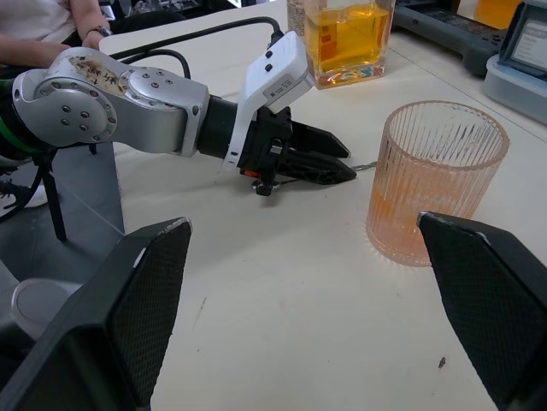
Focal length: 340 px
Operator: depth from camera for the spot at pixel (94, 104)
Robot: Looks like 8.9 inches.
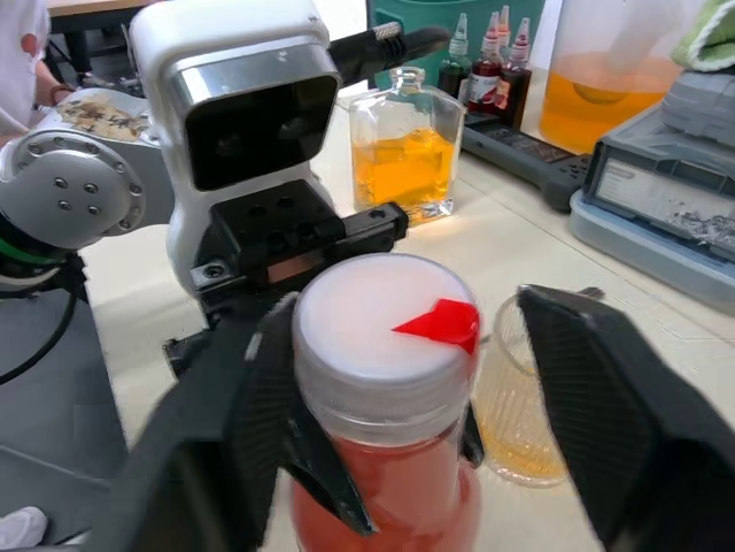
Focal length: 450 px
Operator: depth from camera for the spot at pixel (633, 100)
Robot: Looks like 19.6 inches.
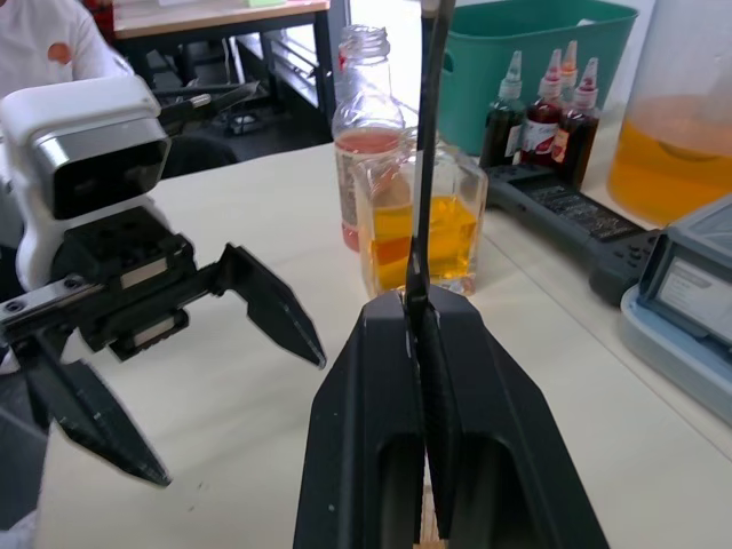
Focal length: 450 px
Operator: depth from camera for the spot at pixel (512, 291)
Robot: Looks like 15.5 inches.
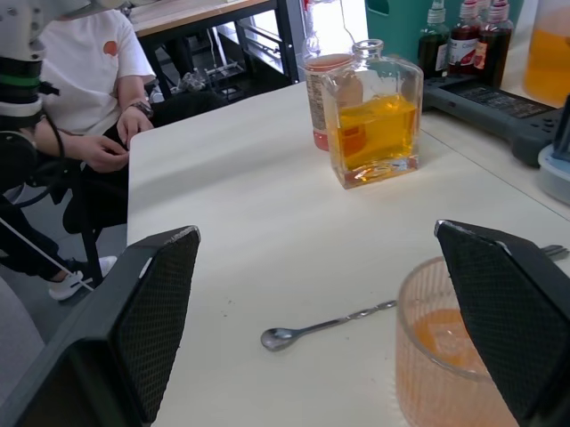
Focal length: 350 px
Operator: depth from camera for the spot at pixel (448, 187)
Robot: Looks like 14.5 inches.
